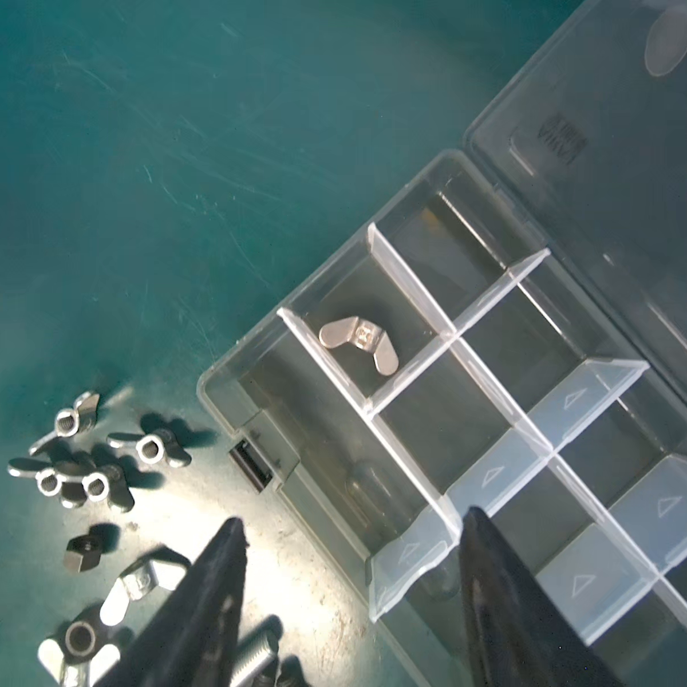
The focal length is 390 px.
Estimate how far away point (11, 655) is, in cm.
26.5
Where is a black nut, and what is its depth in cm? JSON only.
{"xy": [83, 547], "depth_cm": 26.0}
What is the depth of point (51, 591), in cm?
26.5
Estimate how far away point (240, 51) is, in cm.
27.9
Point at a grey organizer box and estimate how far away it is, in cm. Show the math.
Location: (526, 418)
Endpoints: (371, 618), (657, 374)
Span in pixels = √((657 − 371)² + (618 − 374)²) = 376 px
True span ≈ 19.8 cm
Depth = focal length × true span ÷ span in pixels = 390 × 19.8 ÷ 376 = 20.5 cm
